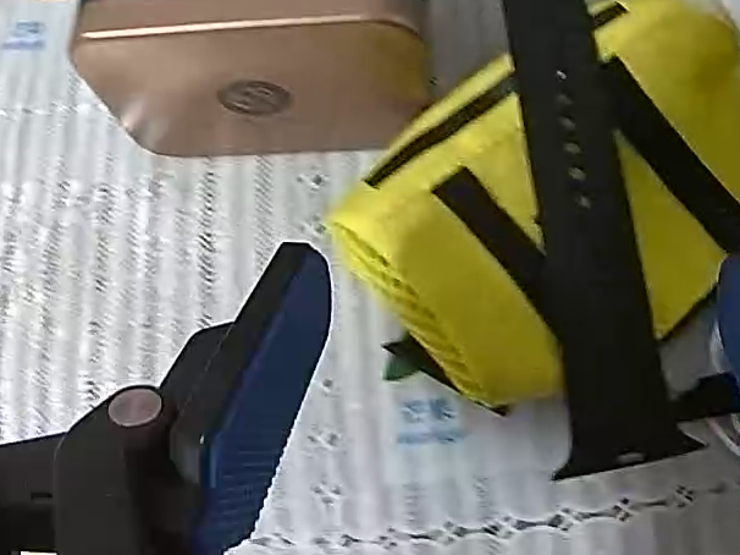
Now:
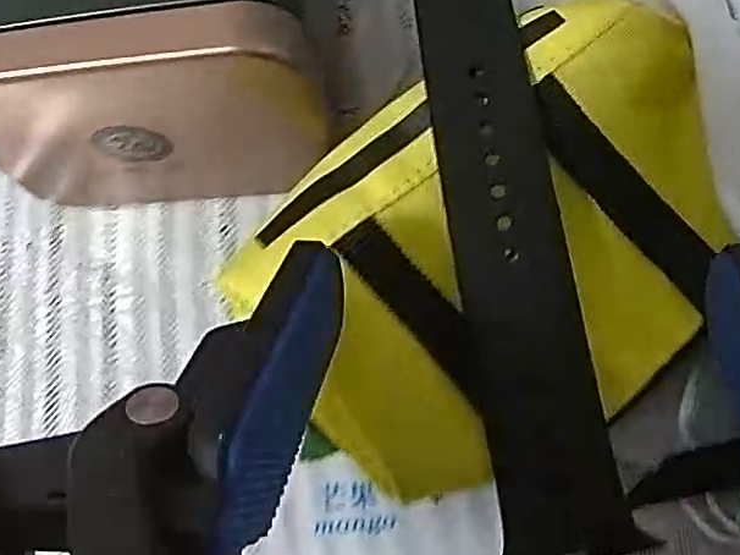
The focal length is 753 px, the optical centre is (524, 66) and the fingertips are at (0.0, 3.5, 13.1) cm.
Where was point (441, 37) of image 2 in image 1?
[524, 19]
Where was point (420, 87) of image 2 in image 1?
[506, 59]
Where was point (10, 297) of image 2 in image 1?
[108, 239]
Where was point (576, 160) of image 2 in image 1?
[634, 129]
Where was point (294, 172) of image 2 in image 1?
[396, 128]
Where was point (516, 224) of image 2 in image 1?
[587, 176]
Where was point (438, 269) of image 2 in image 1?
[521, 210]
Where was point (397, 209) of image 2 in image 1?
[485, 160]
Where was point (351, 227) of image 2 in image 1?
[446, 174]
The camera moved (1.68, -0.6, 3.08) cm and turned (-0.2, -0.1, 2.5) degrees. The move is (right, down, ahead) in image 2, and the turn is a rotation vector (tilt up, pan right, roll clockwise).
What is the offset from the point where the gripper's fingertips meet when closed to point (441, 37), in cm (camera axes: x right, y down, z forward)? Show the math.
Same point in image 1: (524, 19)
Lens distortion: small
With the camera's turn undone = (524, 19) rotated by (0.2, 0.1, -2.5) degrees = (523, 16)
Disparity in x = 523 - 441 = 82 px
Pixels from centre = 523 - 524 = -1 px
Depth = (focal length · move right - pixels from centre · move ahead) / disparity = (753 · 1.68 - (-1) · 3.08) / 82 = (1265.04 - (-3.08)) / 82 = 1268.12 / 82 = 15.5 cm
Right of the camera = (x - centre x) · depth / focal length = (441 - 524) · 15.5 / 753 = -1.7 cm
Down from the camera = (y - centre y) · depth / focal length = (37 - 66) · 15.5 / 753 = -0.6 cm
From the fingertips = (right, down, depth) - fingertips = (-1.7, -0.6, 15.5) - (0.0, 3.5, 13.1) = (-1.7, -4.1, 2.4) cm
Is that point where the fingertips would close? no
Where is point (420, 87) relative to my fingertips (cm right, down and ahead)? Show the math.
Same point in image 1: (506, 59)
Lens distortion: small
With the camera's turn undone = (506, 59) rotated by (0.2, 0.1, -2.5) degrees = (507, 57)
Disparity in x = 507 - 420 = 87 px
Pixels from centre = 507 - 524 = -17 px
Depth = (focal length · move right - pixels from centre · move ahead) / disparity = (753 · 1.68 - (-17) · 3.08) / 87 = (1265.04 - (-52.36)) / 87 = 1317.4 / 87 = 15.1 cm
Right of the camera = (x - centre x) · depth / focal length = (420 - 524) · 15.1 / 753 = -2.1 cm
Down from the camera = (y - centre y) · depth / focal length = (87 - 66) · 15.1 / 753 = 0.4 cm
From the fingertips = (right, down, depth) - fingertips = (-2.1, 0.4, 15.1) - (0.0, 3.5, 13.1) = (-2.1, -3.1, 2.0) cm
Is that point where the fingertips would close? no
